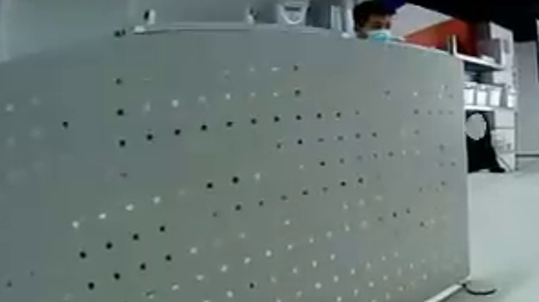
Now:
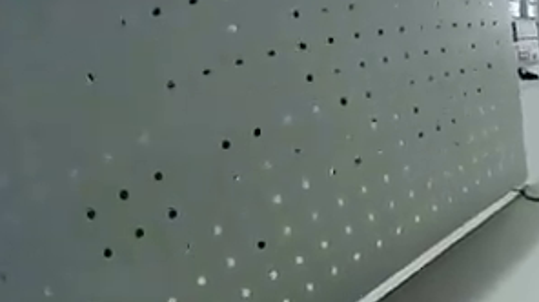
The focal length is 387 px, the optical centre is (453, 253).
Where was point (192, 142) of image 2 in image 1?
[221, 228]
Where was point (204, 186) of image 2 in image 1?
[226, 260]
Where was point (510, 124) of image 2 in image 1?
[458, 230]
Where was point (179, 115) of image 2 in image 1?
[214, 207]
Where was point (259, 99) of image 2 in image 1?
[270, 203]
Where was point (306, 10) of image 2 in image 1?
[309, 138]
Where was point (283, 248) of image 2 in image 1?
out of view
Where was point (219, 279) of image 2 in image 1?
out of view
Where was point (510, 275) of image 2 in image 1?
out of view
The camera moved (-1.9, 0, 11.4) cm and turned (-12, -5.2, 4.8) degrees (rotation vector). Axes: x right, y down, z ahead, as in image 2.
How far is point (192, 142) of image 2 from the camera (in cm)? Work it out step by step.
Same point in image 1: (221, 228)
Lens distortion: too large to triangulate
Depth by eye ≈ 19.6 cm
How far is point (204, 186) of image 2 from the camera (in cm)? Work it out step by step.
Same point in image 1: (226, 260)
Lens distortion: too large to triangulate
Depth by eye ≈ 21.0 cm
